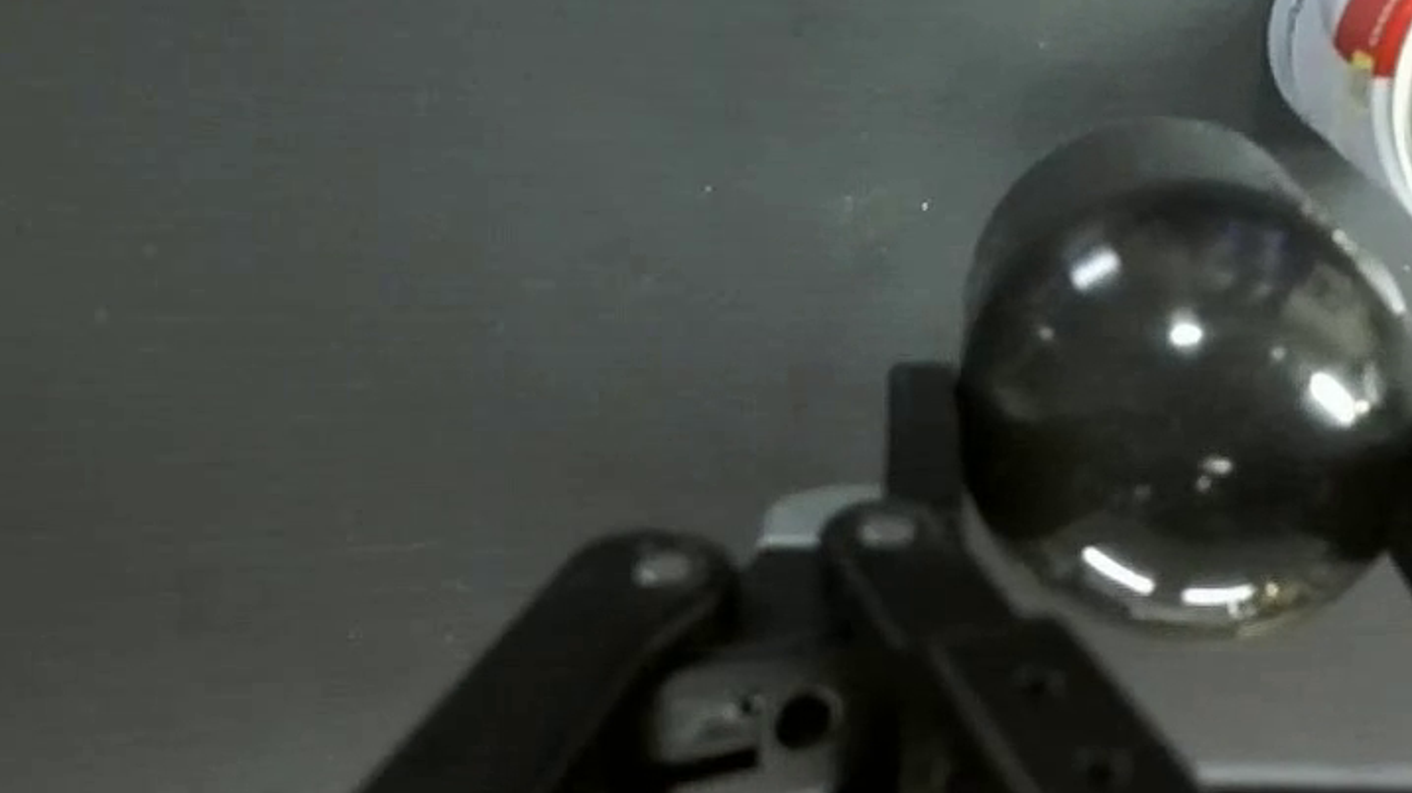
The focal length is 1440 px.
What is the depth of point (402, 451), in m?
0.391
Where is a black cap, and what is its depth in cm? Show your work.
Position in the image: (1196, 368)
Edge pixels: (965, 310), (1406, 443)
Span in pixels = sqrt((1406 - 965)^2 + (443 - 310)^2) = 461 px
Real span ≈ 4.8 cm
Distance = focal length * real span / span in pixels = 1440 * 4.8 / 461 = 15.0 cm
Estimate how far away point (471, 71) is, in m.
0.362
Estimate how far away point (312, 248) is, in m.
0.379
